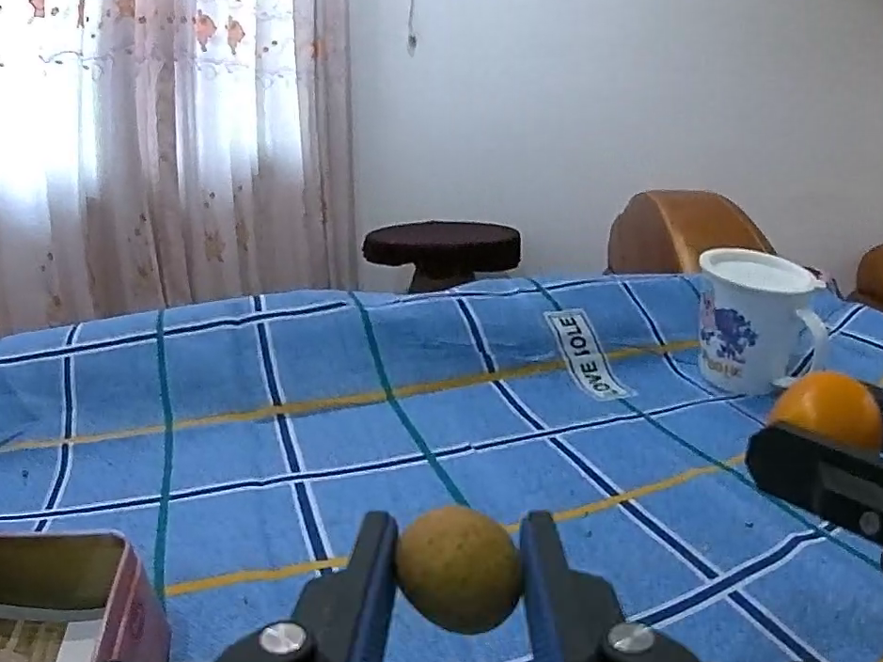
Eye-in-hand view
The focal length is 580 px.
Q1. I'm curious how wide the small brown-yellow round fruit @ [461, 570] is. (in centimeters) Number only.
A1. 2.4

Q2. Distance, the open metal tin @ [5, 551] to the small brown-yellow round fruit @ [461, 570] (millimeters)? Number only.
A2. 206

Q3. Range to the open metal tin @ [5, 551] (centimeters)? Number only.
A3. 17.7

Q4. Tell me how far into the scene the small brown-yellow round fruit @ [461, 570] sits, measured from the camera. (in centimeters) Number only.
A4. 10.3

